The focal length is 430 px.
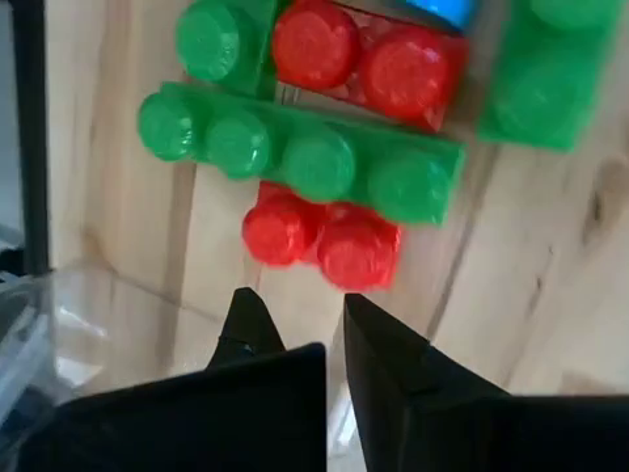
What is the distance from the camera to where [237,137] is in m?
0.155

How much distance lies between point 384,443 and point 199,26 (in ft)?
0.457

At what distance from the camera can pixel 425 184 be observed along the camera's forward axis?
0.140 m

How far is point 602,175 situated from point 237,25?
0.140m

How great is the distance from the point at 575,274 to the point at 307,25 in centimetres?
13.7

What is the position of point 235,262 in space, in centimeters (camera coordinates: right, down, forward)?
(-4.1, 1.4, 21.7)

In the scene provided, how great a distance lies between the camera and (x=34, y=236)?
260mm

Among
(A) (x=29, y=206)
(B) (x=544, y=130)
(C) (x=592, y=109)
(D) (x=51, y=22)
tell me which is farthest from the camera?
(A) (x=29, y=206)

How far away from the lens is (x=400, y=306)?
0.195 metres

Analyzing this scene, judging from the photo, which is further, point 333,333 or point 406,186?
point 333,333

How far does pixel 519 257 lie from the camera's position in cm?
17.2

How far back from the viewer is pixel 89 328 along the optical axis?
0.264m

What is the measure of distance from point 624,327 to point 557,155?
0.074 metres

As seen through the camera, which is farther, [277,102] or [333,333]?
[333,333]

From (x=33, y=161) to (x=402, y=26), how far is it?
0.220 meters

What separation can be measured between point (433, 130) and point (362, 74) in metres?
0.032

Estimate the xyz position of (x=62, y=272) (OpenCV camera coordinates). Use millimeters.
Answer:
(-155, 22, 258)

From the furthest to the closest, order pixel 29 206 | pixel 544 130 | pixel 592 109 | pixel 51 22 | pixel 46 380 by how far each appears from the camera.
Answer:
pixel 46 380 > pixel 29 206 > pixel 51 22 > pixel 592 109 > pixel 544 130

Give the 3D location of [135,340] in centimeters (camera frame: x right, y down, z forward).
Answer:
(-10.8, 6.3, 25.4)

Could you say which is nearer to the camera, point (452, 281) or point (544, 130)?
point (544, 130)

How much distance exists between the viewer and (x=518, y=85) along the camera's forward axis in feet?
0.409

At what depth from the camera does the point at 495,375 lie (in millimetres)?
191

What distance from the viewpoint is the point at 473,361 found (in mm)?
192
